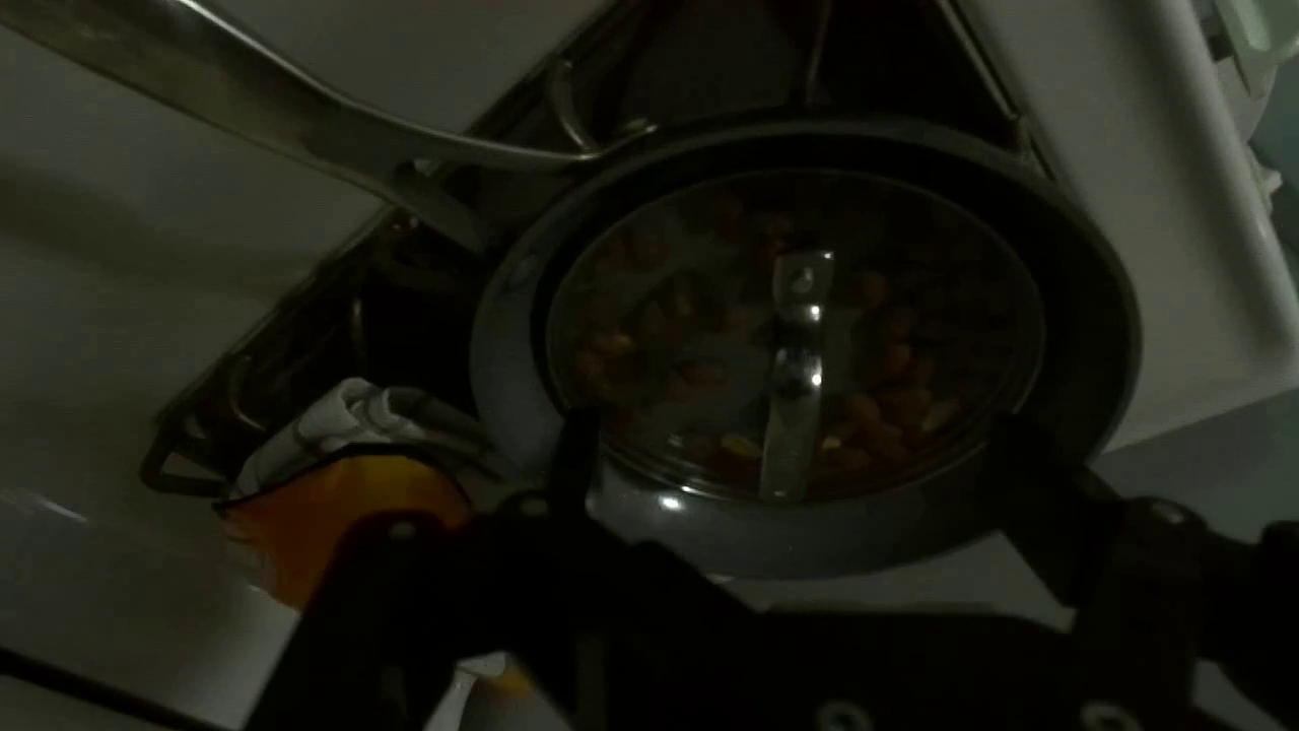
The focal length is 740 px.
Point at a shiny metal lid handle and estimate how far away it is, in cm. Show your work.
Location: (805, 267)
Endpoints: (771, 374), (822, 379)
Span in the image = √((822 - 771)² + (379 - 374)²) = 51 px
True span ≈ 1.5 cm
Depth = focal length × true span / span in the image = 740 × 1.5 / 51 = 21.8 cm
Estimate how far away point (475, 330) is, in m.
0.23
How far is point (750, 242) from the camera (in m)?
0.23
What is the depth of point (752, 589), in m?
0.45
